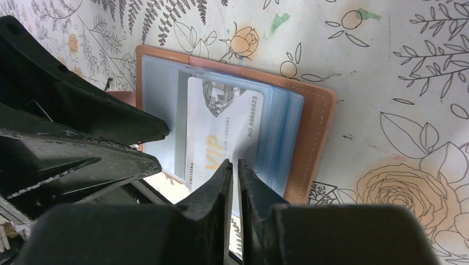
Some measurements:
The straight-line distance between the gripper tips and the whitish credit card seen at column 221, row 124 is 2.7 cm.
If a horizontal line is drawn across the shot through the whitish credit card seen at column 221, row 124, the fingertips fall below it.
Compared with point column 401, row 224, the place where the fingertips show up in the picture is higher.
